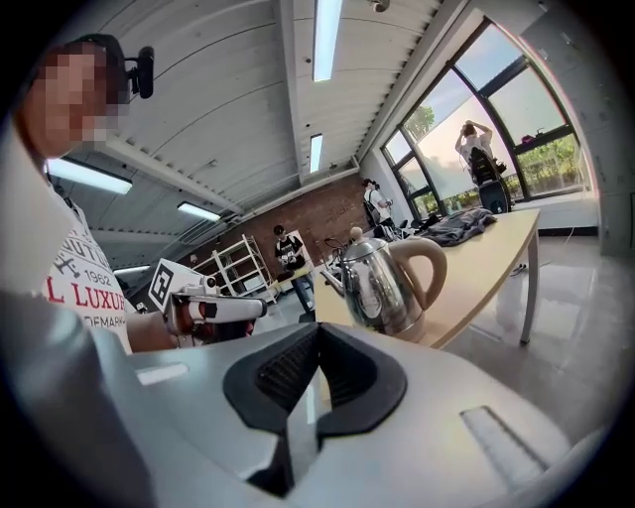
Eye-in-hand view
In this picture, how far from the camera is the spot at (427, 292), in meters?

0.243 m.

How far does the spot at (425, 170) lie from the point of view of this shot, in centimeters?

245.8 cm.

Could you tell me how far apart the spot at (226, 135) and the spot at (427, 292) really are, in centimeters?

260.6 cm.

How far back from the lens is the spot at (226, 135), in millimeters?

1566 mm.

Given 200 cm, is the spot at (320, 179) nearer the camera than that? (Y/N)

N.

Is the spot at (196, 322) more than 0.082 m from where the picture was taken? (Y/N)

Y.

